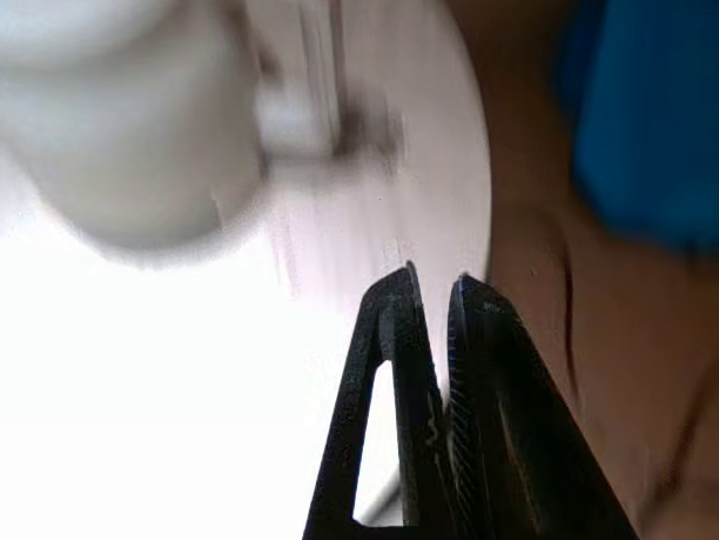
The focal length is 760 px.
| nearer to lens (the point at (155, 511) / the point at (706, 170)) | point at (155, 511) |
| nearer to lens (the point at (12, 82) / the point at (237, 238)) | point at (12, 82) |
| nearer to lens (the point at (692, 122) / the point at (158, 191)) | point at (158, 191) |
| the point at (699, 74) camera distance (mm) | 686 |
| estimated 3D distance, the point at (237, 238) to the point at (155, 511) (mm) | 148 |
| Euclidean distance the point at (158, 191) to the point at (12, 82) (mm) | 89 |
